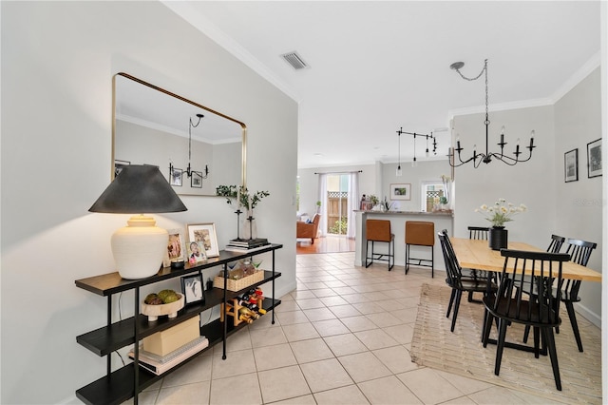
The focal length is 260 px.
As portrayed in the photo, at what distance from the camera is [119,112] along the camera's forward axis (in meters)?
1.66

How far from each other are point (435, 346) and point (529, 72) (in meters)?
3.23

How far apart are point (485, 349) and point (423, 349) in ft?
1.75

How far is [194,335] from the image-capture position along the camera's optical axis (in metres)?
1.87

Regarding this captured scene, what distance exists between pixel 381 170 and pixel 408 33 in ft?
23.3

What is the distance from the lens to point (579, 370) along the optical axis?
6.32 feet

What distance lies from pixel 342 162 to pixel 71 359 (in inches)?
342

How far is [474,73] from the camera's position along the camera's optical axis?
3072 millimetres

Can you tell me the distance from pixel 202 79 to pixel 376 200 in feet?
16.4

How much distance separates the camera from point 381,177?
30.3 feet

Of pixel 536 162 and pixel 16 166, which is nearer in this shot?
pixel 16 166

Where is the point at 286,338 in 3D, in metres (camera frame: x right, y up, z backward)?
(-0.16, -1.22, -2.35)

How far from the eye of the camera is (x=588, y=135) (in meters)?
2.89

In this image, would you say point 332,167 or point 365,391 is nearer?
point 365,391

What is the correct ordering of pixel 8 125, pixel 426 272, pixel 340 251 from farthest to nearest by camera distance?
pixel 340 251 > pixel 426 272 > pixel 8 125

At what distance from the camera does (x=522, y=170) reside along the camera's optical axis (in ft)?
12.7

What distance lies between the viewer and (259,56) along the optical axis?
2.77m

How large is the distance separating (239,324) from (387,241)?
3.51 metres

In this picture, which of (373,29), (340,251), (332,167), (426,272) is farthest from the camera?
(332,167)

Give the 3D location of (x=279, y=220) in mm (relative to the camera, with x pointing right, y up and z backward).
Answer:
(-309, -224, -3340)

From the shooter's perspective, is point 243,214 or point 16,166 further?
point 243,214

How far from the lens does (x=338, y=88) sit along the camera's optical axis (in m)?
3.56

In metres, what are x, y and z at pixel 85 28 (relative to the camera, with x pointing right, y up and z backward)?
(-1.23, 0.99, -1.49)
